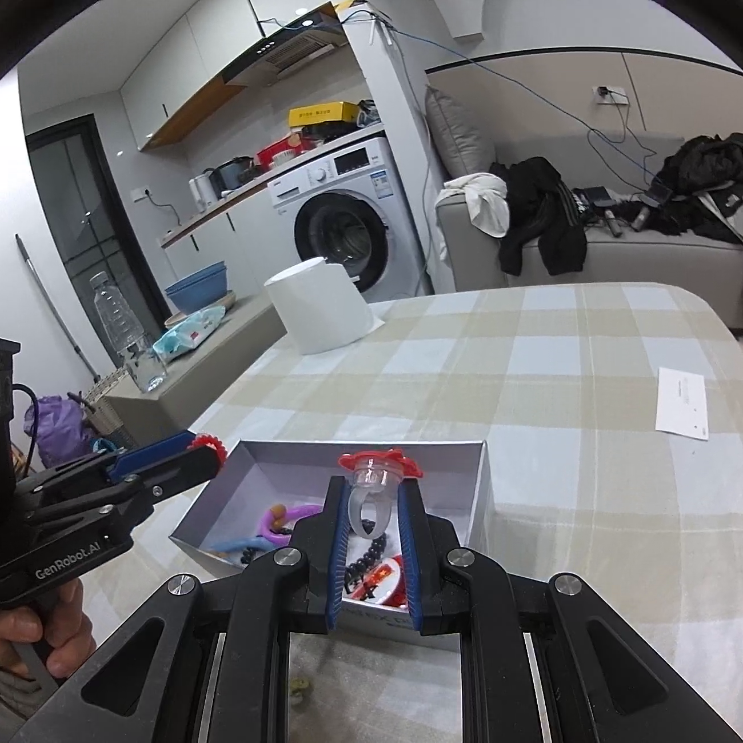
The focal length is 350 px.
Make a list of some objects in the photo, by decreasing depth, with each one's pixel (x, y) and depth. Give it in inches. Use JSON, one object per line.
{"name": "white washing machine", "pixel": [347, 206], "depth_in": 49.2}
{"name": "yellow box", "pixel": [336, 111], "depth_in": 43.8}
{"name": "blue plastic basin", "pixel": [200, 289], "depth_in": 27.3}
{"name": "gray sofa", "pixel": [195, 379], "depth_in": 20.1}
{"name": "white paper roll", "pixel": [315, 300], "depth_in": 18.4}
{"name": "clear plastic bottle", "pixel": [126, 333], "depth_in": 18.1}
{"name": "white cardboard box", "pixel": [256, 476], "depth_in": 10.5}
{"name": "black beaded bracelet", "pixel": [355, 572], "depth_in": 7.6}

